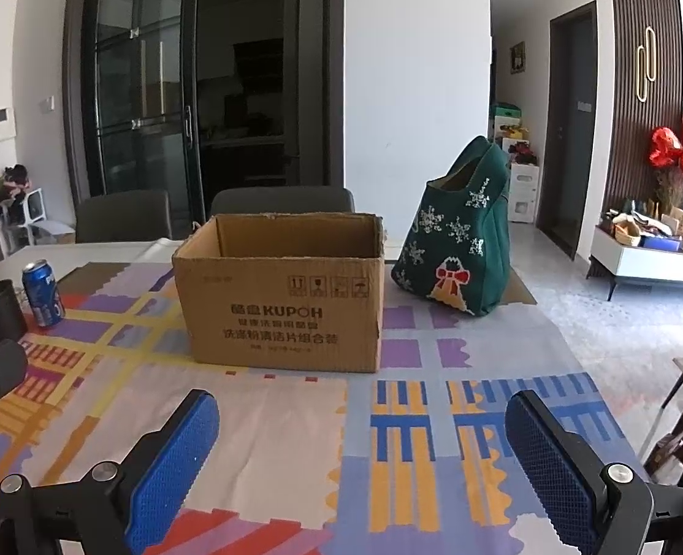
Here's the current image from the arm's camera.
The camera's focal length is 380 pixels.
nearest to cam (the surface at (132, 305)|the surface at (114, 76)):
the surface at (132, 305)
nearest to cam (the surface at (373, 38)|the surface at (286, 551)):
the surface at (286, 551)
nearest to cam (the surface at (68, 220)|the surface at (149, 289)):
the surface at (149, 289)
the surface at (373, 38) / the surface at (132, 305) distance:
1.31 m
the surface at (184, 10) camera distance:
1.36 m
